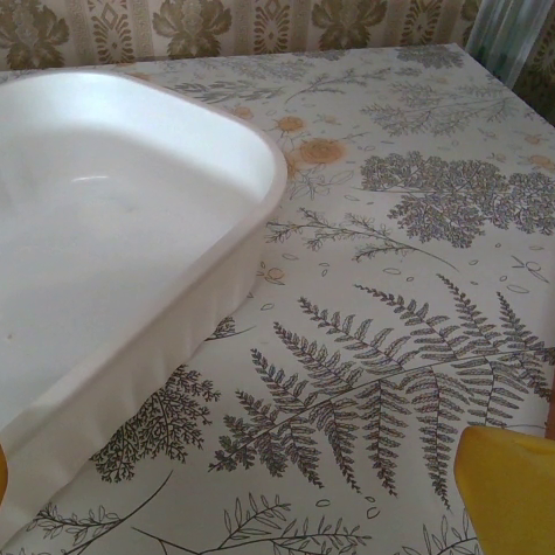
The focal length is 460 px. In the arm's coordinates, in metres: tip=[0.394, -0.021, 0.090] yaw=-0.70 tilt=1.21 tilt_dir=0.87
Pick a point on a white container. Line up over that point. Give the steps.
White container: at (54, 233)
Going straight down, the gripper lands at: (233, 550)
Gap right in the picture ≈ -0.093 m
Gap up in the picture ≈ 0.151 m
Picture right, in the arm's axes = (cos(yaw), sin(yaw)) = (cos(-0.70), sin(-0.70)) = (0.765, -0.644)
Picture up, in the arm's axes = (-sin(yaw), cos(yaw)) = (0.644, 0.765)
Move = gap right × picture right + gap up × picture up = -0.093 × (0.765, -0.644) + 0.151 × (0.644, 0.765) = (0.026, 0.175) m
Target = tip + move = (0.394, -0.021) + (0.026, 0.175) = (0.420, 0.154) m
Distance to move = √(0.026² + 0.175²) = 0.177 m
Lined up before moving (within 0.02 m)? 0.177 ≥ 0.02, so no
